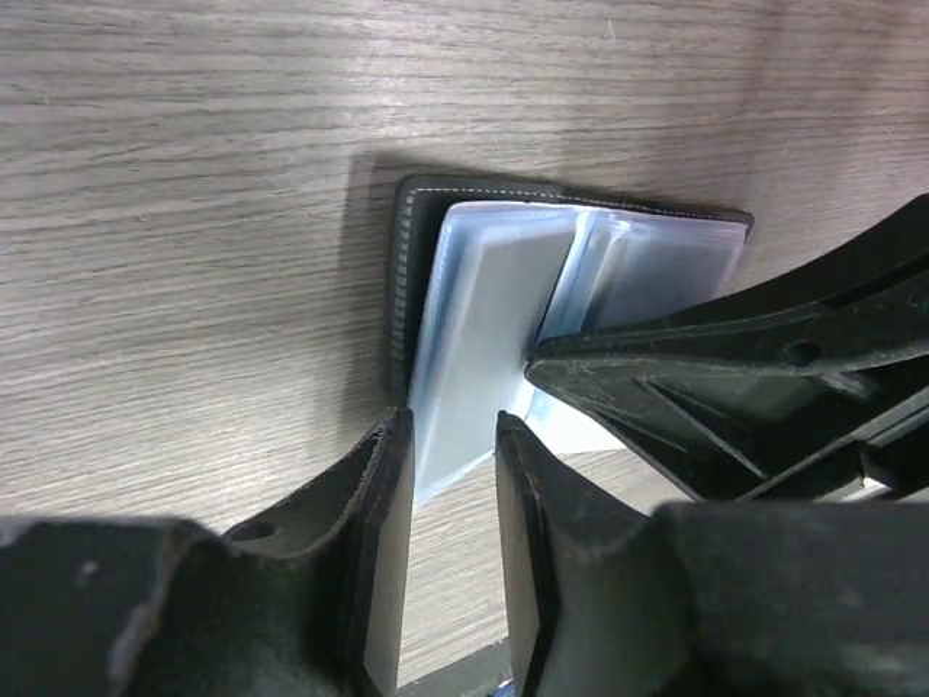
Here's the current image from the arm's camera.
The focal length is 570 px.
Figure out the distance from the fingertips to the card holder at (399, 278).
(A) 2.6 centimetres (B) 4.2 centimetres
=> B
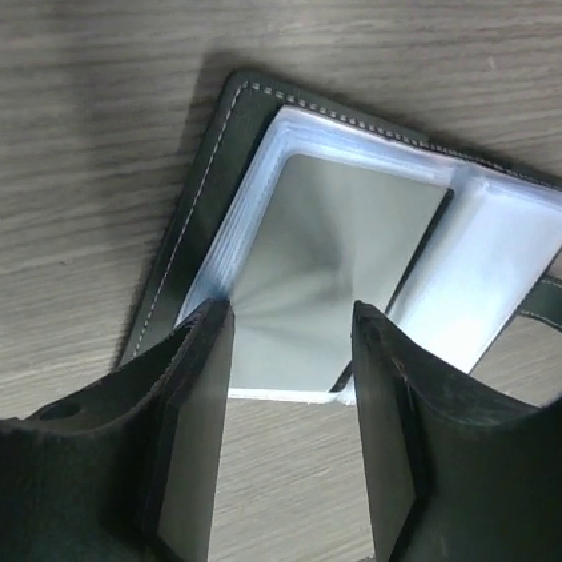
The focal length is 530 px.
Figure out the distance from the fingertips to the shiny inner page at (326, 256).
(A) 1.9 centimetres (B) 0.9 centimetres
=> A
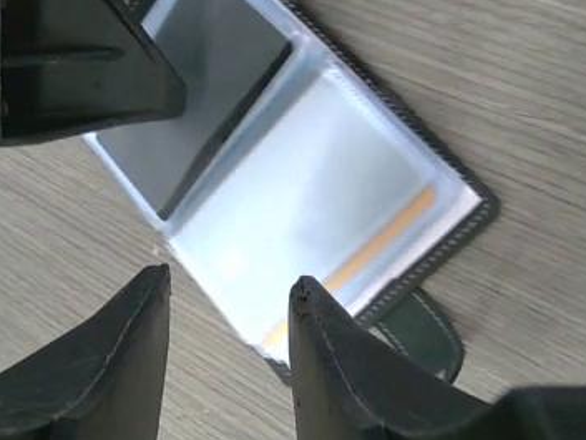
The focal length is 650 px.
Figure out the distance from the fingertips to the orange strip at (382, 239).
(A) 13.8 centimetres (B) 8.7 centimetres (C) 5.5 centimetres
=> B
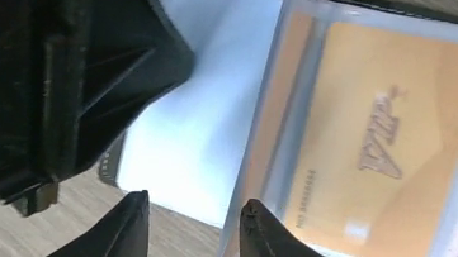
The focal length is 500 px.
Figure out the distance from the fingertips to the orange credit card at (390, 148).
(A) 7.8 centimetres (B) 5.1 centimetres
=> A
